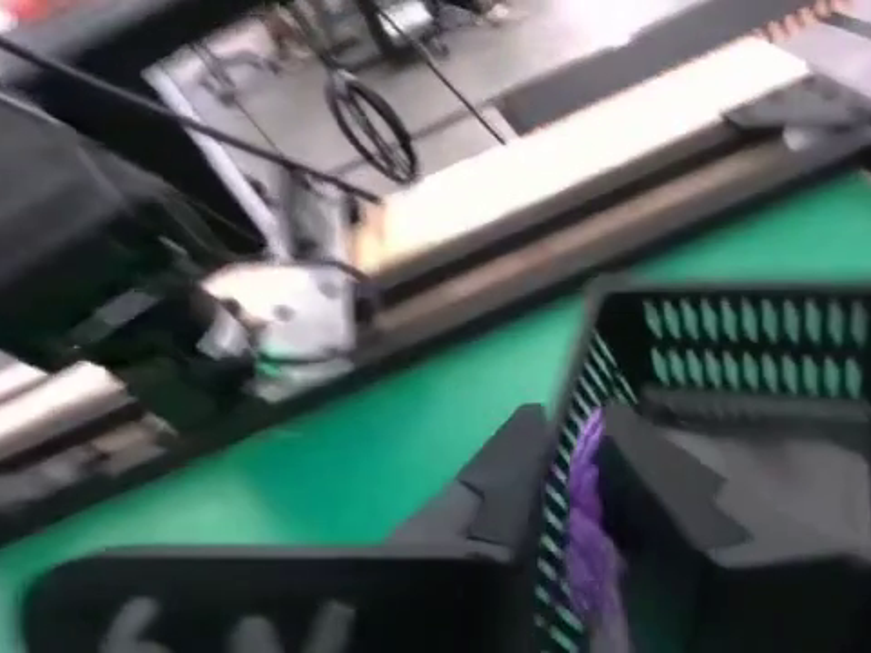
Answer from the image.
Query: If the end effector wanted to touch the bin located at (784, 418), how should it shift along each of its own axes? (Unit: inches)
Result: right 3.6, down 2.3, forward 4.2
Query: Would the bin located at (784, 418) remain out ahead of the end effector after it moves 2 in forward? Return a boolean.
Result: True
